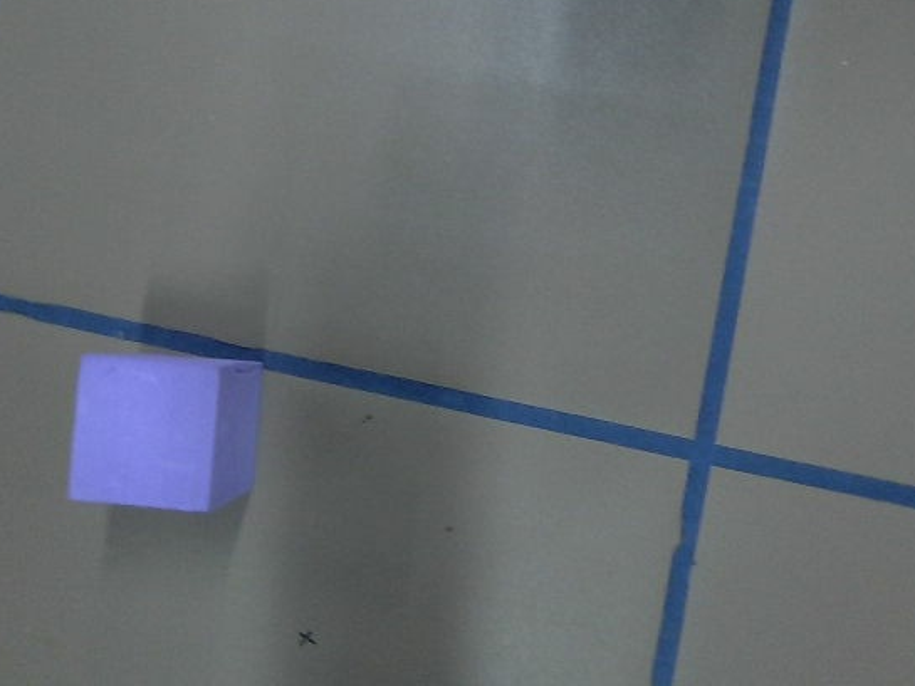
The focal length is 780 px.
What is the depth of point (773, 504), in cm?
36.2
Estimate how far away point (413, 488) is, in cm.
37.1
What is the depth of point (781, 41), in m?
0.380
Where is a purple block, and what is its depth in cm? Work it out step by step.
Location: (167, 425)
Edges: (76, 424), (256, 439)
Apparent size = sqrt((256 - 76)^2 + (439 - 424)^2) = 181 px
Real size: about 7.9 cm
Depth = focal length * real size / apparent size = 780 * 7.9 / 181 = 34.0 cm
